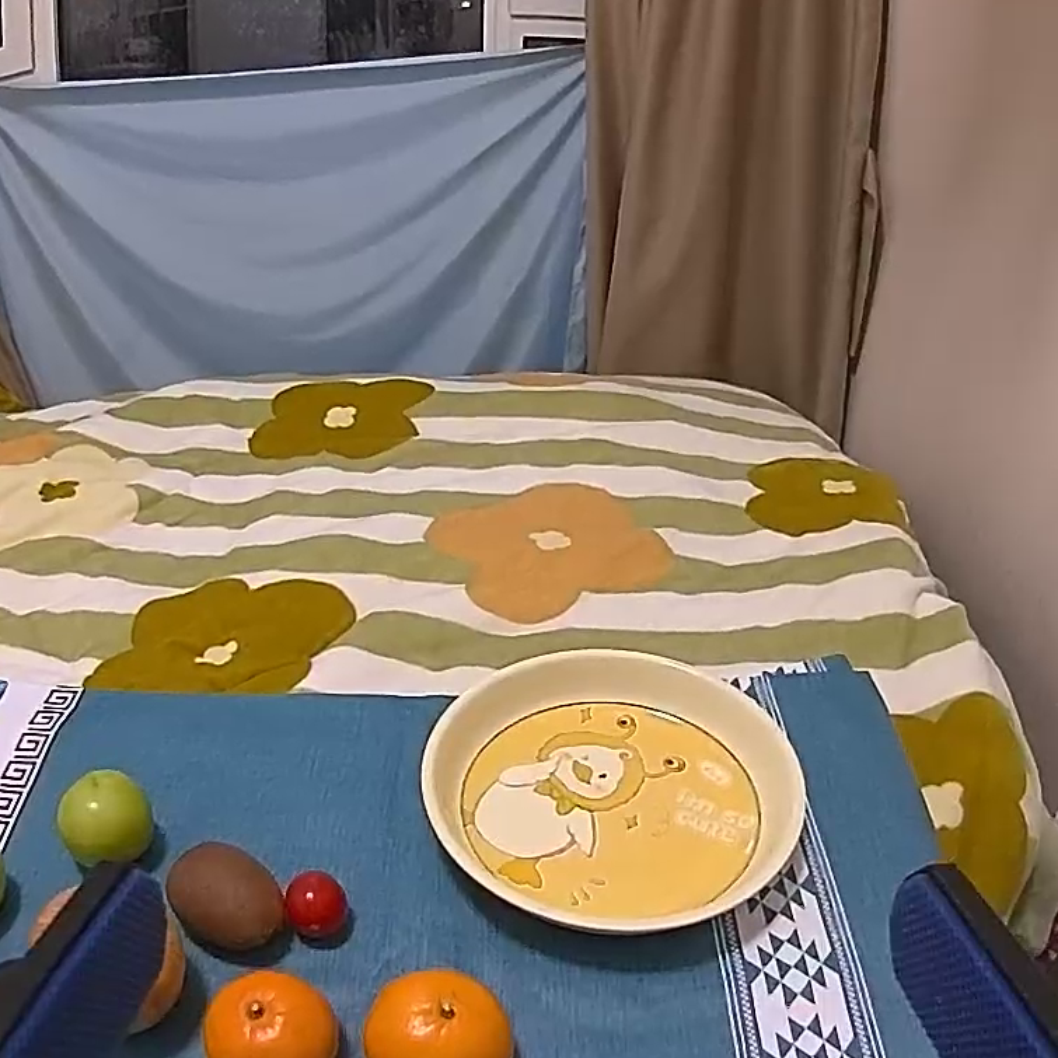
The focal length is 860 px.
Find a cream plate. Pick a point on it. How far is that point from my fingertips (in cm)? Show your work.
Where the fingertips would meet: at (530, 867), depth ≈ 12.9 cm
Cream plate: at (618, 793), depth ≈ 46.3 cm
Ahead = object depth − fingertip depth = 46.3 − 12.9 = 33.4 cm
Right of the fingertips ≈ 5.1 cm
Down from the fingertips ≈ 5.3 cm
Straight-line distance = √(ahead² + right² + down²) = √(33.4² + 5.1² + 5.3²) = 34.2 cm
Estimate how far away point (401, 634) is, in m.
0.88
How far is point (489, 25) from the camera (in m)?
1.31
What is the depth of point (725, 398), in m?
1.41
